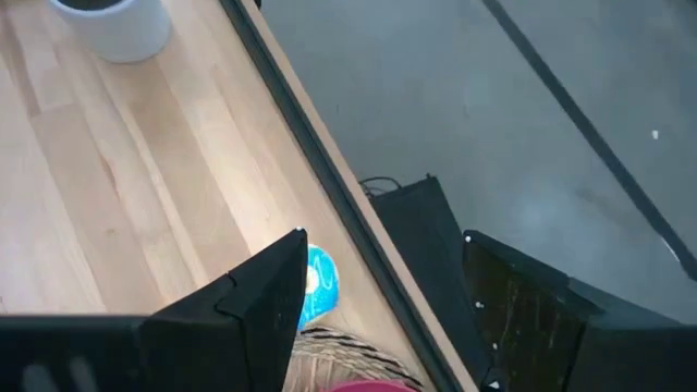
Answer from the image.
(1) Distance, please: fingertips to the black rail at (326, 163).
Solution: Around 29cm.
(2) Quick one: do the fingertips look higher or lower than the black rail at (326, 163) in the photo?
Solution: Lower.
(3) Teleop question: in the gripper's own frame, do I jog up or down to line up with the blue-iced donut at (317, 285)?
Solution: Down.
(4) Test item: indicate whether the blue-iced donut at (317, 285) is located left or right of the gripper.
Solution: Left.
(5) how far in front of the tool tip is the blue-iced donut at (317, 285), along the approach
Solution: Around 19cm.
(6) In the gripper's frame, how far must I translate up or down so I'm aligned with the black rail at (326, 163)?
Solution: Down by 5cm.
